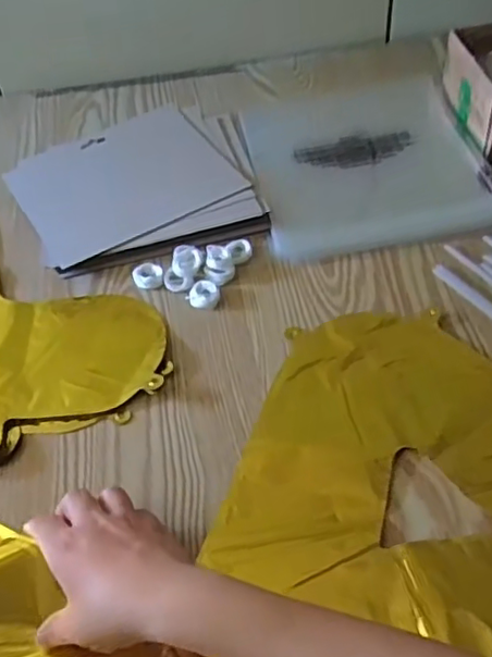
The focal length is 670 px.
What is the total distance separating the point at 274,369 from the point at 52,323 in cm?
19.4

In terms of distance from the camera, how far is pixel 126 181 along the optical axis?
2.151 ft

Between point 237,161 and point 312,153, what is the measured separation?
0.076 metres

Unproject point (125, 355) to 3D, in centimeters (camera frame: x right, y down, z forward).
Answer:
(-9.6, 2.2, 52.6)

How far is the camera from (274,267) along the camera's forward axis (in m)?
0.587

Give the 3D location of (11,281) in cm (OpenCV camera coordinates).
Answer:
(-21.0, -4.2, 59.5)

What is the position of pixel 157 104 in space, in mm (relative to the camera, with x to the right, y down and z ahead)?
(-101, -252, 776)

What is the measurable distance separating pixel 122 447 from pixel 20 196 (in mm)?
313

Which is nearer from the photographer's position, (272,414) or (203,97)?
(272,414)

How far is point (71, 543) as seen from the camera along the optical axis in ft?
1.167

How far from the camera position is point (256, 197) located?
630 millimetres

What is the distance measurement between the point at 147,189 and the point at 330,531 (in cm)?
37.6

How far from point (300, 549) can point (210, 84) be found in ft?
1.864

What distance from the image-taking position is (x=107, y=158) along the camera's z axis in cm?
68.2

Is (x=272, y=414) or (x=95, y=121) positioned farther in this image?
(x=95, y=121)

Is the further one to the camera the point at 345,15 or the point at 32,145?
the point at 345,15

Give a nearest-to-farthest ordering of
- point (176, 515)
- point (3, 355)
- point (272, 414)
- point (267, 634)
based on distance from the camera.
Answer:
1. point (267, 634)
2. point (176, 515)
3. point (272, 414)
4. point (3, 355)

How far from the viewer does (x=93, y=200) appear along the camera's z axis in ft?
2.114

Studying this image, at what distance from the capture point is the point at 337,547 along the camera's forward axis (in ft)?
1.343

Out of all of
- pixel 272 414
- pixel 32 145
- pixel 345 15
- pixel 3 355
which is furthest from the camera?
pixel 345 15

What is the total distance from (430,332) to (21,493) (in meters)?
0.328

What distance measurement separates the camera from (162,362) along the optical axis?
1.686ft

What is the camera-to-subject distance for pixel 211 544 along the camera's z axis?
0.421 meters
